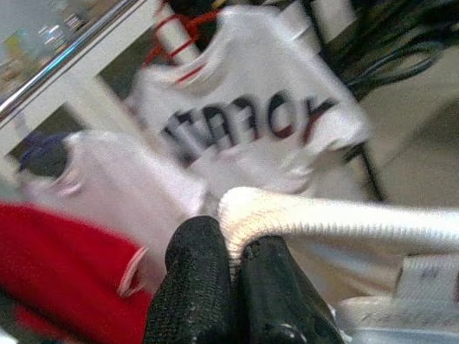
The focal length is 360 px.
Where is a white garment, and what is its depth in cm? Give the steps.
Position in the image: (248, 114)
Edges: (185, 164), (319, 59)
Size in the image = √((319 - 185)² + (164 - 59)²) = 170 px
Physical size ≈ 34.6 cm
Distance from the camera = focal length × physical size / size in the image = 360 × 34.6 / 170 = 73.3 cm
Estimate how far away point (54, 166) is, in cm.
61.5
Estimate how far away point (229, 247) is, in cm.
7.9
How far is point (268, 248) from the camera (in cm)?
7.5
